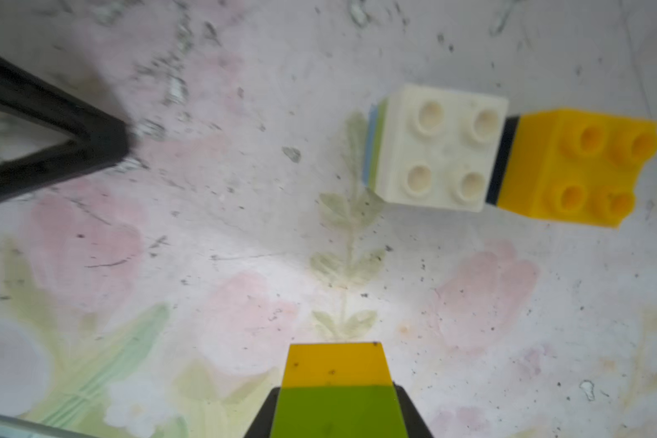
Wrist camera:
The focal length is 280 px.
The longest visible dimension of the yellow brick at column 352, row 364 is 0.031 meters.
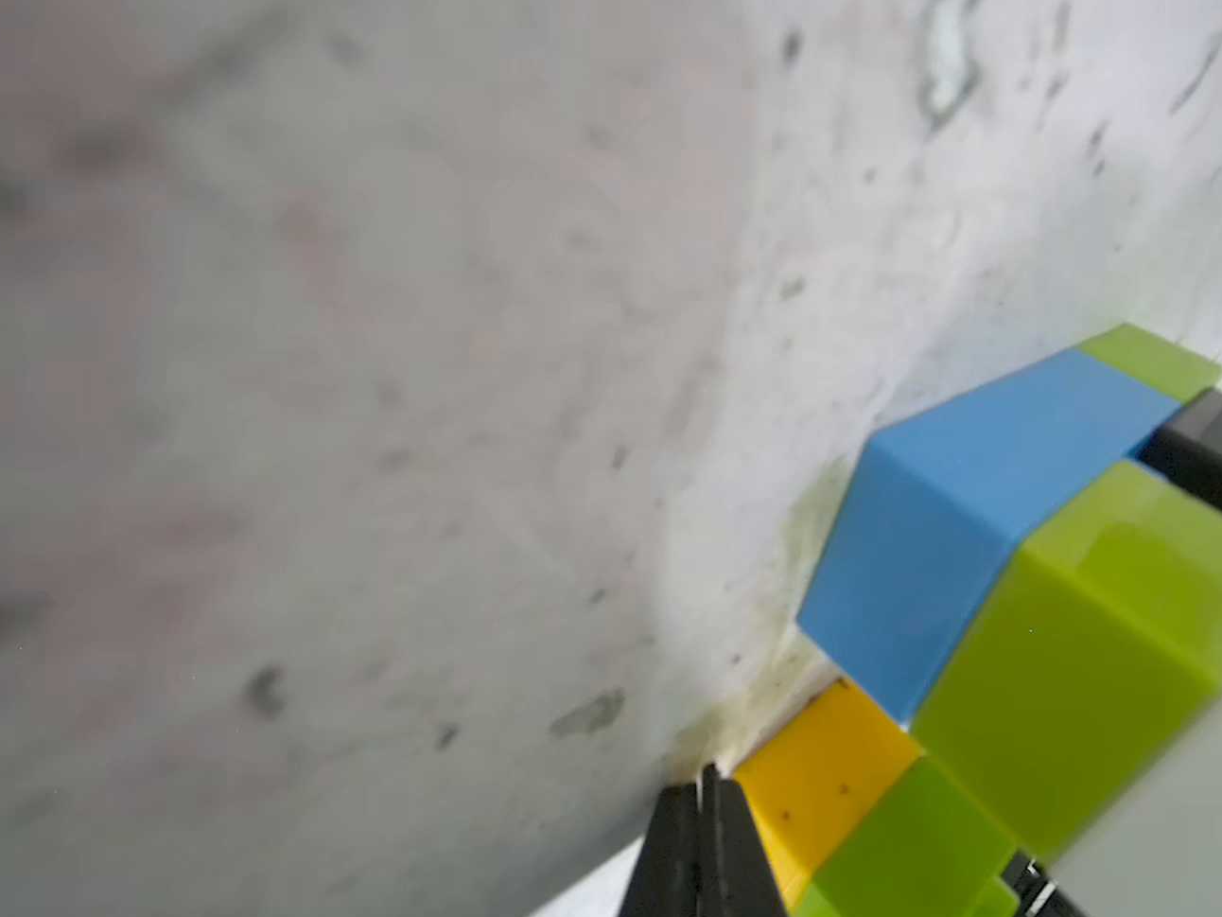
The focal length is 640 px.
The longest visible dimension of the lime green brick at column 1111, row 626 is 0.044 meters.
